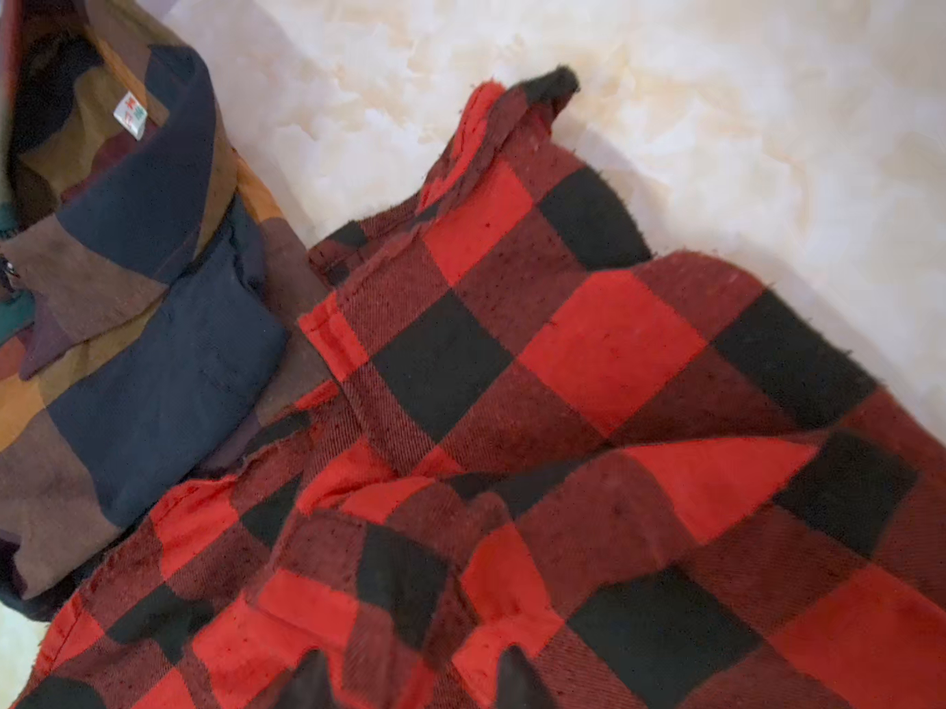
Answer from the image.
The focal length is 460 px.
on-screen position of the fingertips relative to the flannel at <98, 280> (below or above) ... below
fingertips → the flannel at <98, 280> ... 20.6 centimetres
